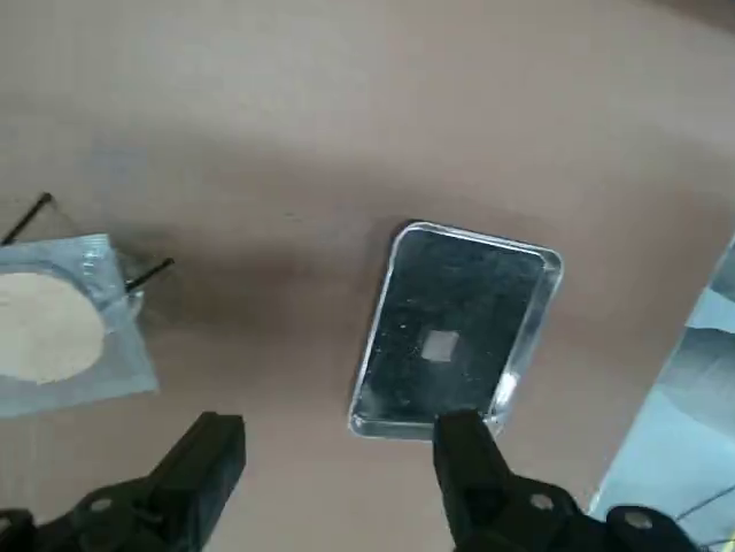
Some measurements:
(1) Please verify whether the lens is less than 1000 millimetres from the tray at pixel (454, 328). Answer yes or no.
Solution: Yes.
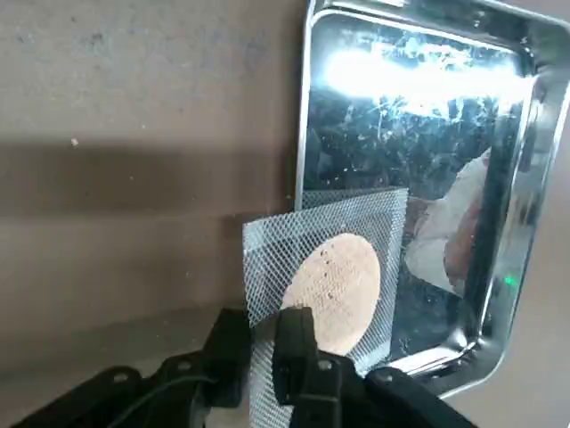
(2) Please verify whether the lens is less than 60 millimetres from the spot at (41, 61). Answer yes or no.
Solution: No.
